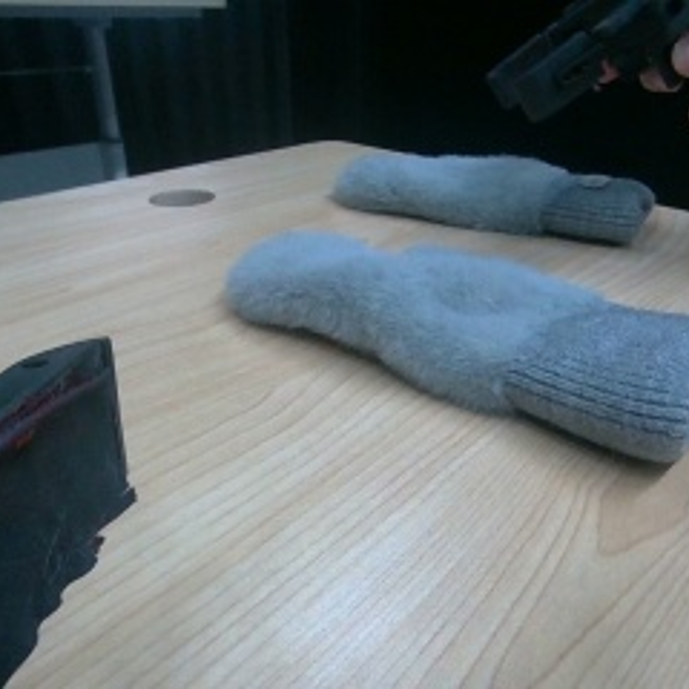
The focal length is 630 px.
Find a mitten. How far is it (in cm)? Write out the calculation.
Position in the image: (509, 193)
Edge pixels: (342, 173), (649, 212)
Size in the image = √((649 − 342)² + (212 − 173)²) = 309 px
Physical size ≈ 21.1 cm
Depth = focal length × physical size ÷ size in the image = 630 × 21.1 ÷ 309 = 43.0 cm
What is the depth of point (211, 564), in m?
0.168
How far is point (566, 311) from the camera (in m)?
0.247
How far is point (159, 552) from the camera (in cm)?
17.1
